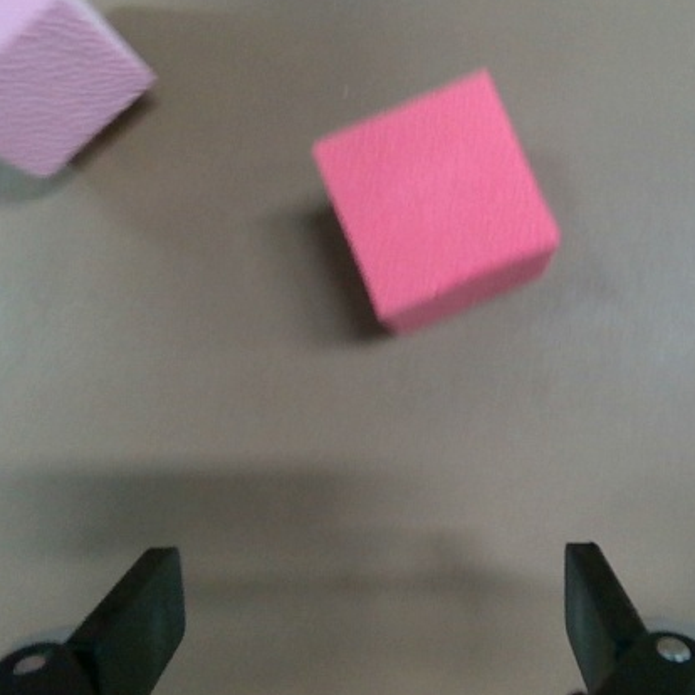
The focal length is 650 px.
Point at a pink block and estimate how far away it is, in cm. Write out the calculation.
Location: (445, 220)
Opposite edges: (349, 243), (528, 165)
Apparent span = √((528 - 349)² + (243 - 165)²) = 195 px
Physical span ≈ 5.9 cm
Distance from the camera = focal length · physical span / apparent span = 650 · 5.9 / 195 = 19.7 cm
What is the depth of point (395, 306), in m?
0.194
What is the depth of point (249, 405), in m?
0.255
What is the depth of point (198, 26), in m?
0.278
